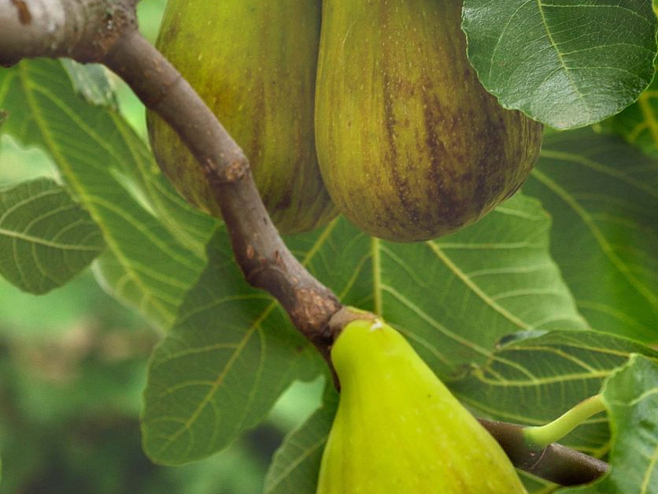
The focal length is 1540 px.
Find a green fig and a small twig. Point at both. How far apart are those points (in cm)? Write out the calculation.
Green fig: at (410, 108), depth ≈ 32.9 cm
Small twig: at (546, 457), depth ≈ 35.4 cm
Difference in the image plane ≈ 8.3 cm
Depth difference = 35.4 − 32.9 = 2.5 cm
Distance = √(difference in the image plane² + depth difference²) = √(8.3² + 2.5²) = 8.7 cm
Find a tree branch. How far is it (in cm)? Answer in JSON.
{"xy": [227, 187], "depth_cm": 34.0}
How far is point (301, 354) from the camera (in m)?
0.47
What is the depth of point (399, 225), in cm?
34.5
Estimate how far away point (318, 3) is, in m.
0.36
